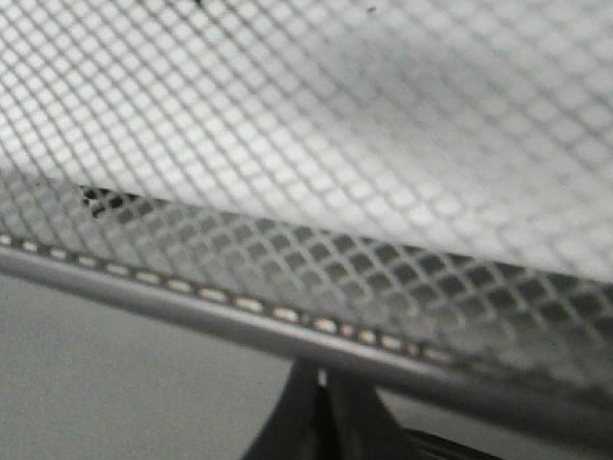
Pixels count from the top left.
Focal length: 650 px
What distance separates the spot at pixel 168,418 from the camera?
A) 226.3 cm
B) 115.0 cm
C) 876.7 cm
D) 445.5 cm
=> B)
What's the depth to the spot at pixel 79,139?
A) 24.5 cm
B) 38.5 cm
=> A)
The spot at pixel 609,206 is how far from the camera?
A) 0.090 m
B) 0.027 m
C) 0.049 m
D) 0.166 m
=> D)
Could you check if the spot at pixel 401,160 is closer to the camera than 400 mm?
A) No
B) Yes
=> B)
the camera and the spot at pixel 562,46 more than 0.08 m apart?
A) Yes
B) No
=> A)
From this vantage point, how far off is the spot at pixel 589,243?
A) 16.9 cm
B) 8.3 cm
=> A)
